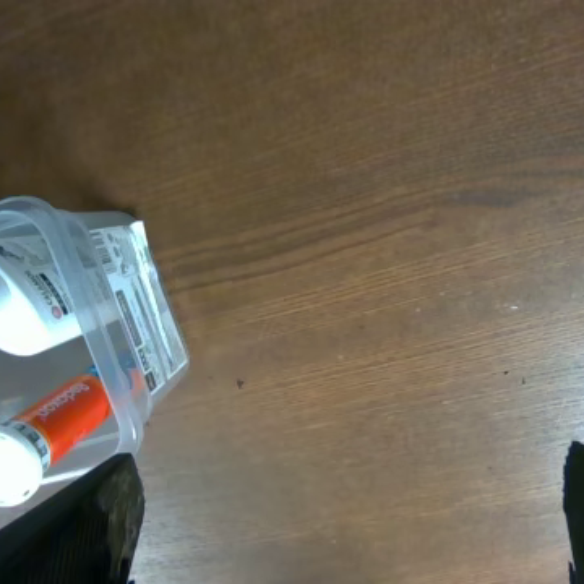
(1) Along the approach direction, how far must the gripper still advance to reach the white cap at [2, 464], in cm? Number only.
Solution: 8.3
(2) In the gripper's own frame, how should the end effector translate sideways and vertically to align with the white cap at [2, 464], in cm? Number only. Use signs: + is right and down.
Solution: [-12.8, 7.5]
